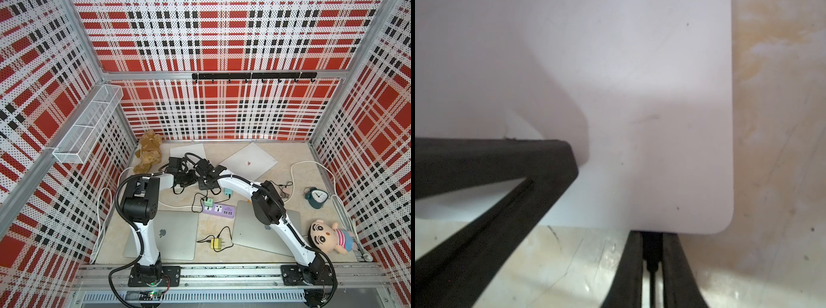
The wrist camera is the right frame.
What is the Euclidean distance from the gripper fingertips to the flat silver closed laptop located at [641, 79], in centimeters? About 7.2 cm
